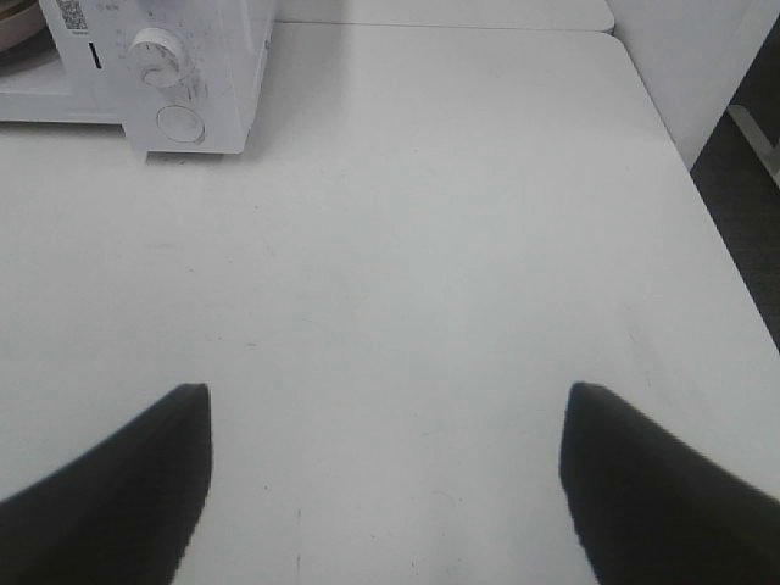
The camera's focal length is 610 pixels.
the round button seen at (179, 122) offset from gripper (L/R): 15.8 cm to the left
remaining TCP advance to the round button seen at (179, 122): 39.6 cm
